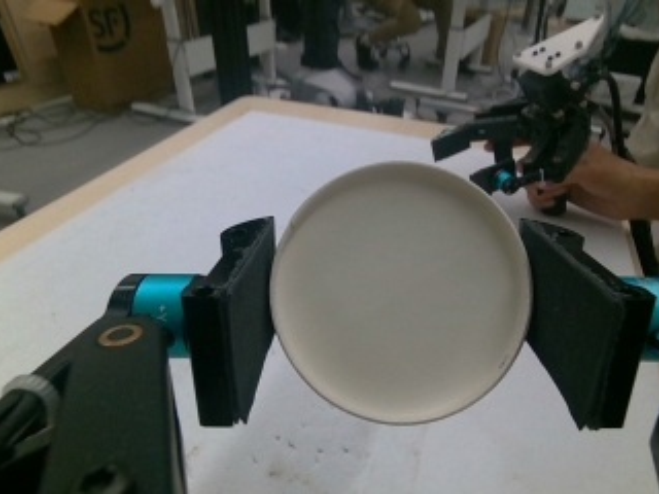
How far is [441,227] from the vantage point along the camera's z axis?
0.310 feet

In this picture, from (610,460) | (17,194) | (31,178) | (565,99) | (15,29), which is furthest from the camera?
(15,29)

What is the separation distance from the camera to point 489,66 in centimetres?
327.1

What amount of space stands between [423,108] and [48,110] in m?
2.024

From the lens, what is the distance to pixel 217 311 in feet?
0.240

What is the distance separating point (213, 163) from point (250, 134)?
0.325ft

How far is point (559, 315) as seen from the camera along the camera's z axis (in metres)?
0.082

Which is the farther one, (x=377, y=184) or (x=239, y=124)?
(x=239, y=124)

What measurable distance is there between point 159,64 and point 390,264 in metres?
2.780

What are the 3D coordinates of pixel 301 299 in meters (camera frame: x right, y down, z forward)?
(-0.006, 0.011, 0.095)

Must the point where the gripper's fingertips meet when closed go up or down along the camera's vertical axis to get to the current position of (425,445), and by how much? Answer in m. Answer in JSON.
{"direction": "down", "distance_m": 0.105}

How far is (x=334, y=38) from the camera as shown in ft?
9.645

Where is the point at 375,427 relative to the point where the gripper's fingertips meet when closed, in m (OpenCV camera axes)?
(0.011, 0.097, 0.145)

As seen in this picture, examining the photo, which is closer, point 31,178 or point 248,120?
point 248,120

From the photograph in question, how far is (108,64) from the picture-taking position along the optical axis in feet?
7.467

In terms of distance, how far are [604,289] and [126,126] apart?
2.442 m

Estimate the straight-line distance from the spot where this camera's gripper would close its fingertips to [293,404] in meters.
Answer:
0.185

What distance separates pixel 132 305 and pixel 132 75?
2684 mm

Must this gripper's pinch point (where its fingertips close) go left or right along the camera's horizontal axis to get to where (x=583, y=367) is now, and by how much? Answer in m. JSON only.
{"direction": "right", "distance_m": 0.027}

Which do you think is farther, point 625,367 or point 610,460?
point 610,460

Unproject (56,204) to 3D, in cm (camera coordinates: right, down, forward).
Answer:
(-29.2, -4.5, 49.5)

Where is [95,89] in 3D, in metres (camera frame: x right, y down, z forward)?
(-1.173, -0.795, 2.314)

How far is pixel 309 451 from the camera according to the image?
0.247 m

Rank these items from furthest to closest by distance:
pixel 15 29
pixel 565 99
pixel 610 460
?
pixel 15 29, pixel 565 99, pixel 610 460

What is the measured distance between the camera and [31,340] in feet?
1.023

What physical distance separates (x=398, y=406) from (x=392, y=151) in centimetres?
52.9

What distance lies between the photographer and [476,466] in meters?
0.239
